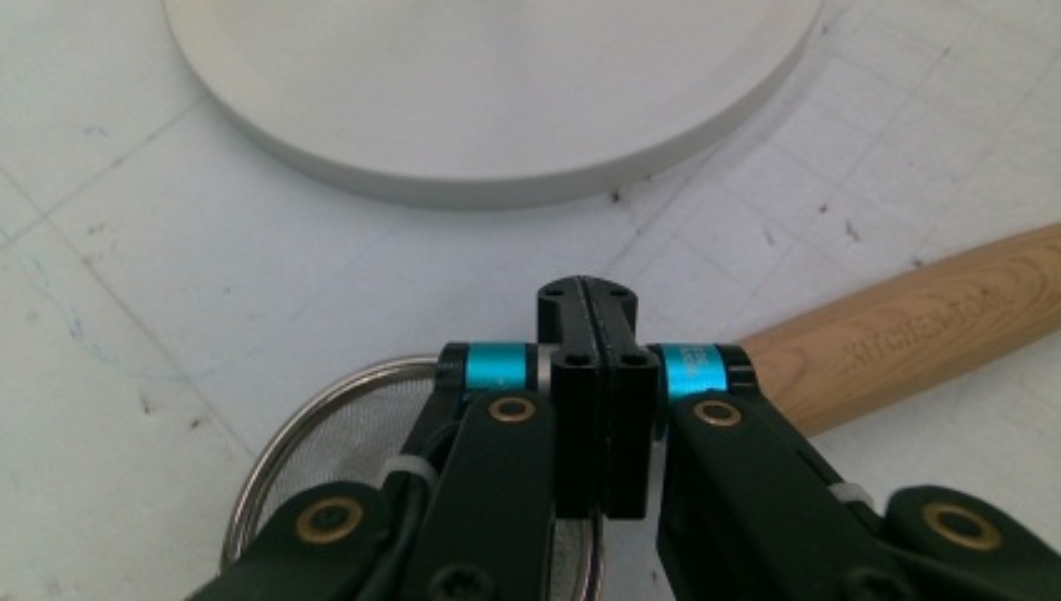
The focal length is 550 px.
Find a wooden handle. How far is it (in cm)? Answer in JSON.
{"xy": [914, 331], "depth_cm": 11.1}
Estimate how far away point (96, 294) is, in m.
0.135
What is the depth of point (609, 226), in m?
0.137
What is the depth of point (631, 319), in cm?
9.6
